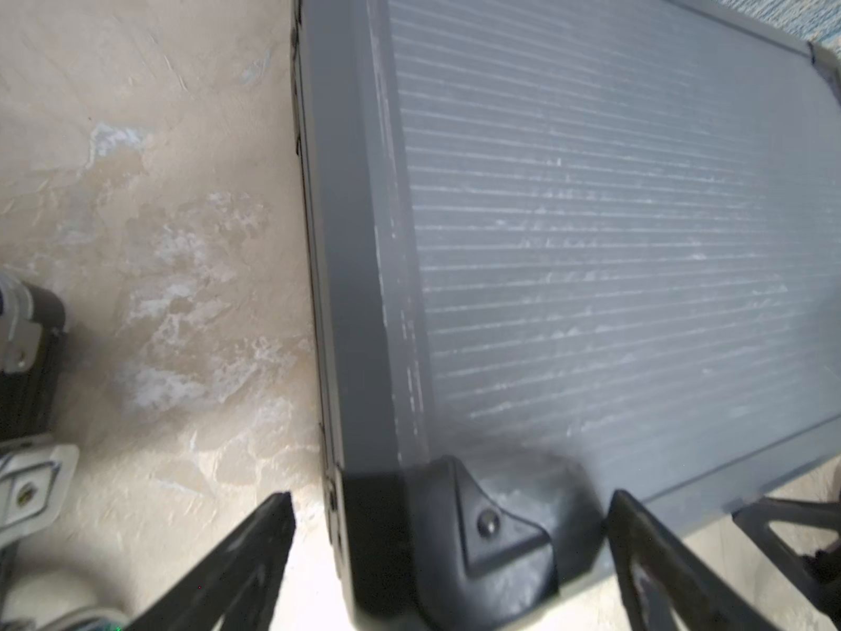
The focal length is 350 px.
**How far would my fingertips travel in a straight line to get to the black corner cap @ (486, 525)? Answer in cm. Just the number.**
2.3

